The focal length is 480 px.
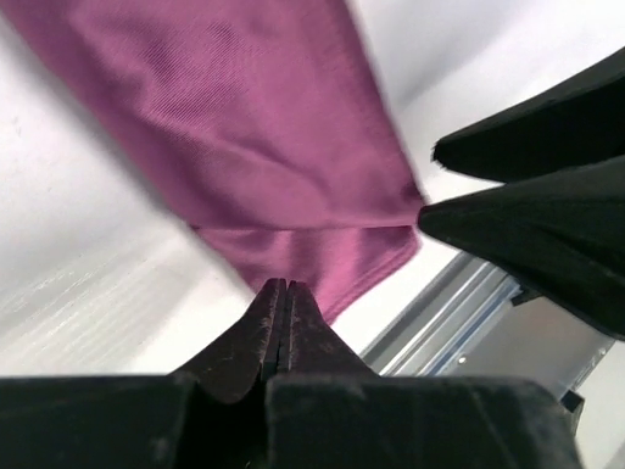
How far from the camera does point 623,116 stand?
0.523ft

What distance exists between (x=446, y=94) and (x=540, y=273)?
106 millimetres

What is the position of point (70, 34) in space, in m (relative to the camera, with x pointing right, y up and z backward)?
(-0.057, 0.047, -0.110)

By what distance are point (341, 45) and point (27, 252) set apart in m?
0.114

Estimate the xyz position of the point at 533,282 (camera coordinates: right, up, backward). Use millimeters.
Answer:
(79, -17, -171)

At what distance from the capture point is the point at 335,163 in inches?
6.52

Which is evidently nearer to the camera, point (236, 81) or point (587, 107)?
point (236, 81)

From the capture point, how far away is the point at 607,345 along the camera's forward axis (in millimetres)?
795

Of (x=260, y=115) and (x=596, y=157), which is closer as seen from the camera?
(x=260, y=115)

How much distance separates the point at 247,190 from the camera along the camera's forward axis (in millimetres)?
149

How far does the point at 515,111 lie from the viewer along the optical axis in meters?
0.176

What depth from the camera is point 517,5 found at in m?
0.240

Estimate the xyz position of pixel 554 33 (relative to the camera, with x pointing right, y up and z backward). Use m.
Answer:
(0.140, 0.116, -0.275)

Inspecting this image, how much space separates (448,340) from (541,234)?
0.231 metres

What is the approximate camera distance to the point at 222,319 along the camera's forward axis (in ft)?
0.667

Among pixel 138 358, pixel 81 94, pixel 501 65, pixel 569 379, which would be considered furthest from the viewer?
pixel 569 379

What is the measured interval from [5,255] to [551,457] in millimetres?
149

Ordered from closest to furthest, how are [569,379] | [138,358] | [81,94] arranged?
[81,94], [138,358], [569,379]

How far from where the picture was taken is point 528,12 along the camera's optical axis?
0.250 m

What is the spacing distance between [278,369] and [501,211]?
109mm

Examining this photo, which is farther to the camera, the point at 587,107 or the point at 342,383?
the point at 587,107

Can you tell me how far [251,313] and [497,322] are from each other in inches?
14.00

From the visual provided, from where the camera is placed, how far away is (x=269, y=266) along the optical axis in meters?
0.176
